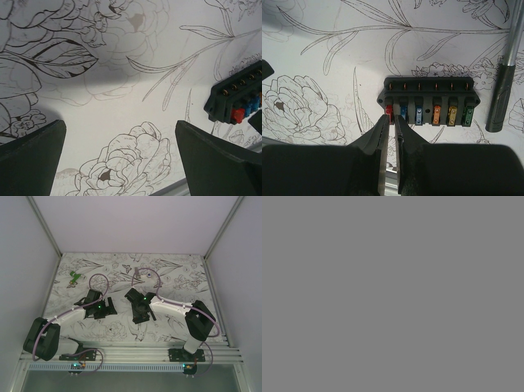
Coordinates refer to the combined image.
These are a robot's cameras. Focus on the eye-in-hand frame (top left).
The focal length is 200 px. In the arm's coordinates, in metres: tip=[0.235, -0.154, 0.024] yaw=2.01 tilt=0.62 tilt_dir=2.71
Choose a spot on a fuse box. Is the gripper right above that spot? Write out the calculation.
Fuse box: pixel (244, 96)
Where the gripper would land: (101, 110)
Offset right in the image ≈ 0.163 m
Offset up in the image ≈ -0.015 m, after correcting for the viewing angle (in raw pixels, the point is above the landing spot)
Image right, in the arm's axes = (cos(yaw), sin(yaw)) = (cos(2.01), sin(2.01)) = (-0.425, 0.905)
Image up, in the arm's axes = (-sin(yaw), cos(yaw)) = (-0.905, -0.425)
Move = offset right * image right + offset up * image up = 0.163 * (-0.425, 0.905) + (-0.015) * (-0.905, -0.425) = (-0.056, 0.154) m
New position = tip + move = (0.235, -0.154) + (-0.056, 0.154) = (0.179, 0.000) m
Distance to move = sqrt((-0.056)^2 + 0.154^2) = 0.164 m
Lined up (within 0.02 m)? 0.164 >= 0.02, so no
